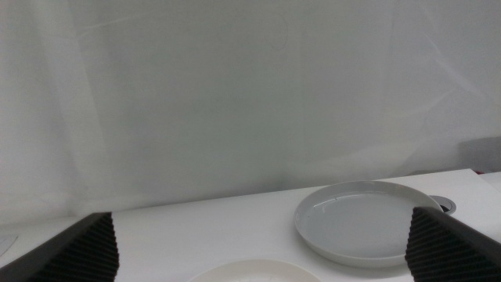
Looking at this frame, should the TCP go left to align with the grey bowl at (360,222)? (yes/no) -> No
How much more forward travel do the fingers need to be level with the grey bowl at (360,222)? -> 320mm
